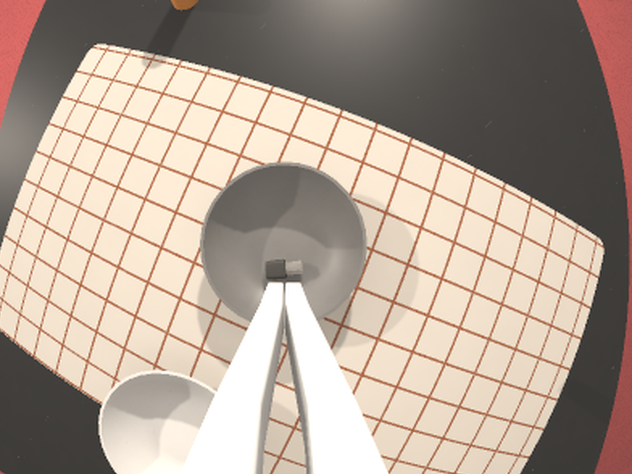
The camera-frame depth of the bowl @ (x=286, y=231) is 13 inches.
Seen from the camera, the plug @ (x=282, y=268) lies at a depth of 12 inches.
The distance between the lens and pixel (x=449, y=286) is 13 inches.
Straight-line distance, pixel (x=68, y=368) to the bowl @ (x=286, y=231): 11 inches.
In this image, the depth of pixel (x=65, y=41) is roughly 14 inches.
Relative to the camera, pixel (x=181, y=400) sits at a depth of 12 inches.
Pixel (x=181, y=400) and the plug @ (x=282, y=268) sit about 7 inches from each other.
